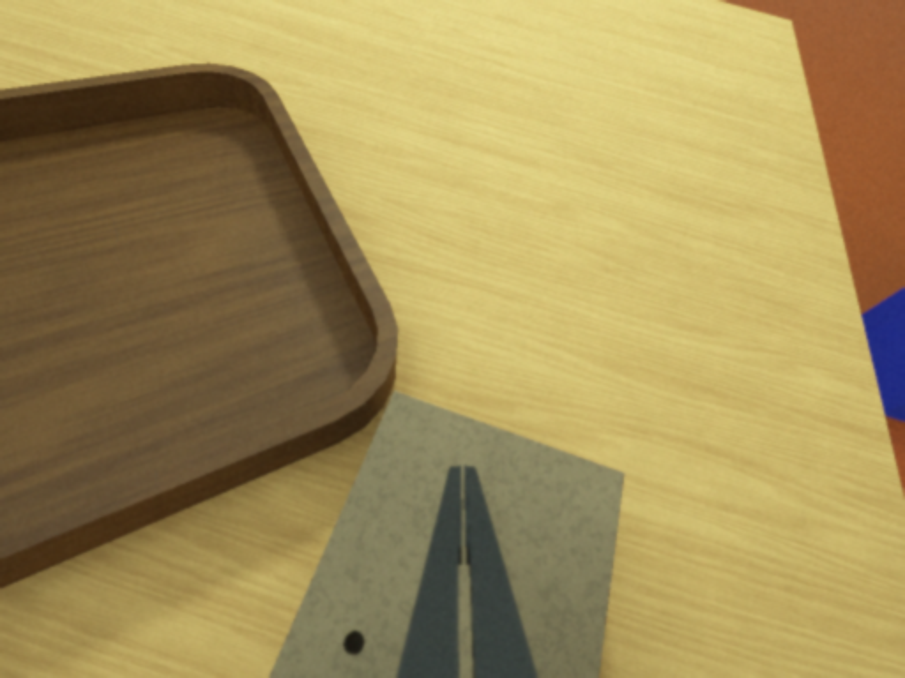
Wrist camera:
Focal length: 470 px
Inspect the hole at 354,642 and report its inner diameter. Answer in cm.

0.6

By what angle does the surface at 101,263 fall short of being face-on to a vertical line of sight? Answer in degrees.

0

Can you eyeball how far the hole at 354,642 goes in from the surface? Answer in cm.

1.1

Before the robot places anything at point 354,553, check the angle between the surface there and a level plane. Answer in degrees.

0

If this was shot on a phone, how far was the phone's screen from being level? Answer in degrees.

32

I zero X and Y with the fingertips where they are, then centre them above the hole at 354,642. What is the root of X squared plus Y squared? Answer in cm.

4.7

